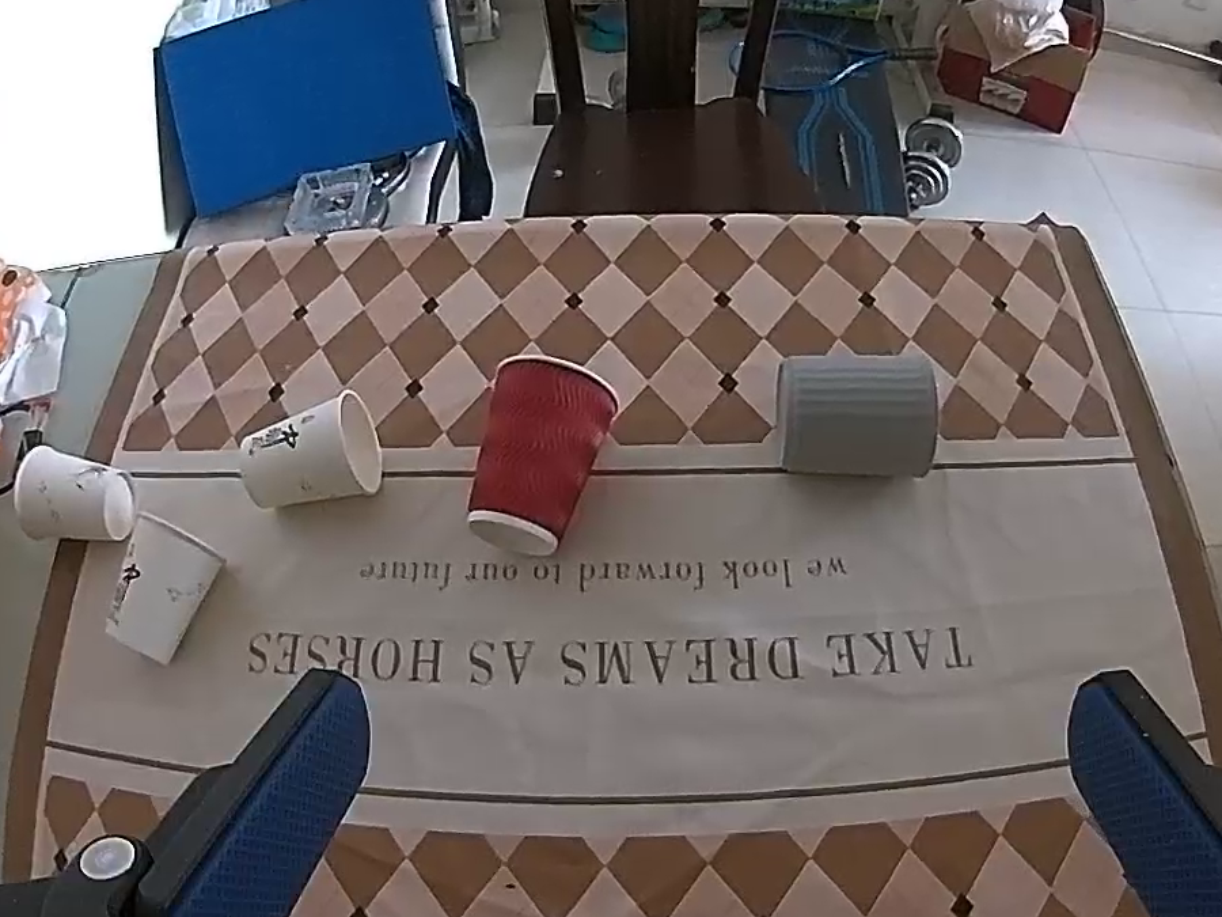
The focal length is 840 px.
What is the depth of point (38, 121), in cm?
72.0
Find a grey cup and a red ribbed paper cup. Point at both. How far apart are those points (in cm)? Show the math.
Grey cup: at (849, 412), depth ≈ 54.3 cm
Red ribbed paper cup: at (547, 417), depth ≈ 53.1 cm
Gap across the image ≈ 19.5 cm
Depth gap = 54.3 - 53.1 = 1.2 cm
Total distance = √(gap across the image² + depth gap²) = √(19.5² + 1.2²) = 19.5 cm
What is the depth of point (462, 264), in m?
0.697
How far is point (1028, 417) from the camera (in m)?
0.642
